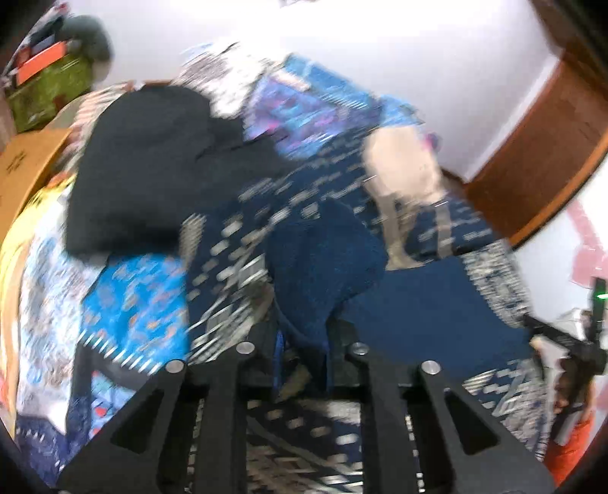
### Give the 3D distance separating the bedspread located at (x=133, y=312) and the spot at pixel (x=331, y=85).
58.7 centimeters

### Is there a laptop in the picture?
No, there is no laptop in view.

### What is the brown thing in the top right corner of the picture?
A wooden panel, possibly a door

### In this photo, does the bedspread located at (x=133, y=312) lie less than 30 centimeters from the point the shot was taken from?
yes

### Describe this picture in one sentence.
A black gripper holds up a bunch of dark blue cloth above a patterned surface strewn with fabrics and clothes, with a white wall and a brown wooden panel behind.

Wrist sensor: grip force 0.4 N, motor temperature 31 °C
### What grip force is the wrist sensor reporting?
0.4 N

